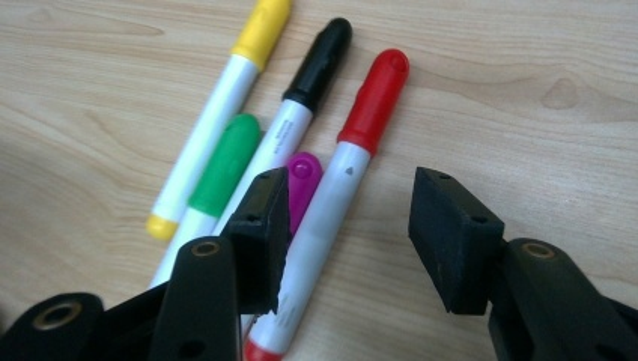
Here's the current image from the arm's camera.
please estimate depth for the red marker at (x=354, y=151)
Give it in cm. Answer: 12.7 cm
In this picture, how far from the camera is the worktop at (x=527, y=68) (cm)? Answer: 13.5 cm
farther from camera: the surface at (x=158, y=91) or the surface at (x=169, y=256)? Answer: the surface at (x=158, y=91)
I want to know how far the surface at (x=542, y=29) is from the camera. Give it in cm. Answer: 13.8 cm
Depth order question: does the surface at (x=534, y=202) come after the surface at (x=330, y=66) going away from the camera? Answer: no
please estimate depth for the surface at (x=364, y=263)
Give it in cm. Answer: 12.9 cm
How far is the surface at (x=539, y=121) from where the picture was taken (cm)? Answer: 12.9 cm
